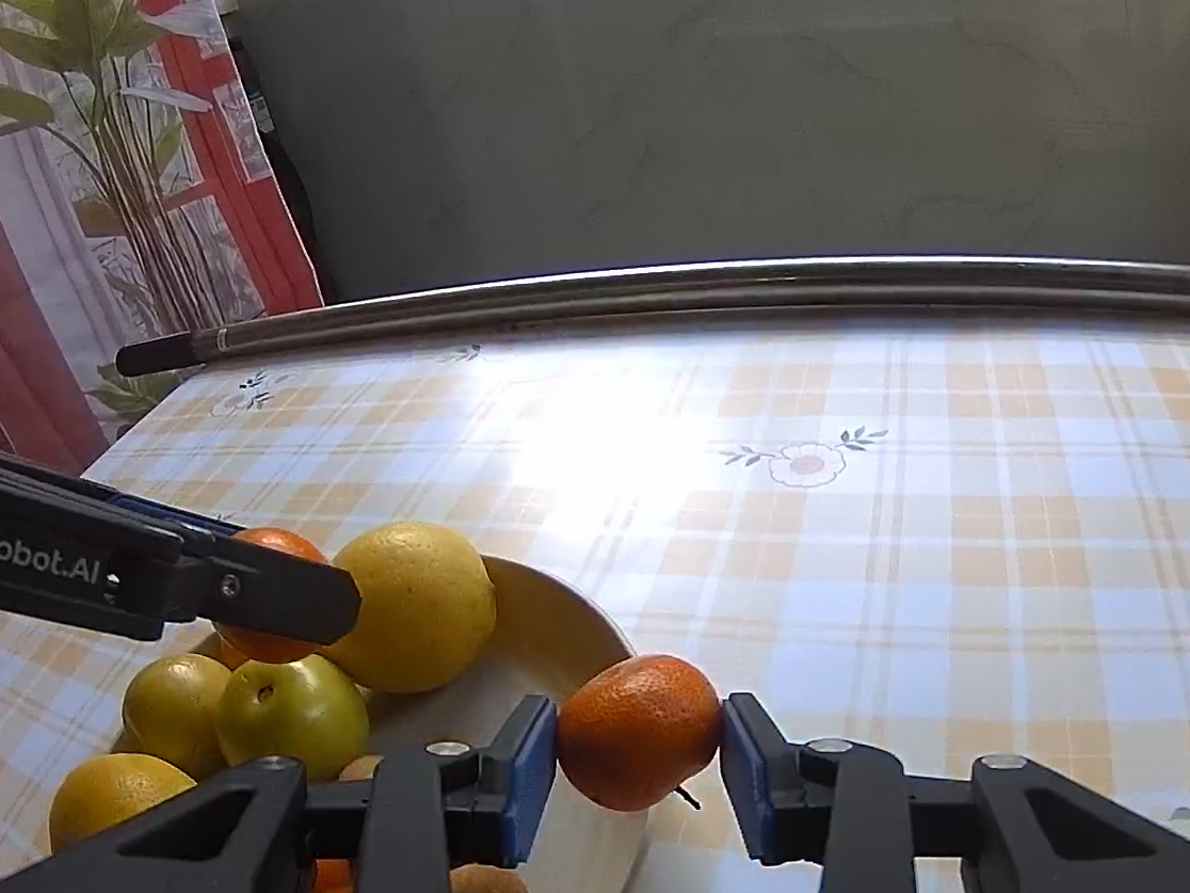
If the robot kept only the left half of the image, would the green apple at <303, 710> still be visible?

yes

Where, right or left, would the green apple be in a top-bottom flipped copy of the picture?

left

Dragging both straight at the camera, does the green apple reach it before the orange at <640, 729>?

no

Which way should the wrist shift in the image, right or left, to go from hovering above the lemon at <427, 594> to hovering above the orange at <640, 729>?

right

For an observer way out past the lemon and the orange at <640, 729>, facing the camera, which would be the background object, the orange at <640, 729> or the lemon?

the orange

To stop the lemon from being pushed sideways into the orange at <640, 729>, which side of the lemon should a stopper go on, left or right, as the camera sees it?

right

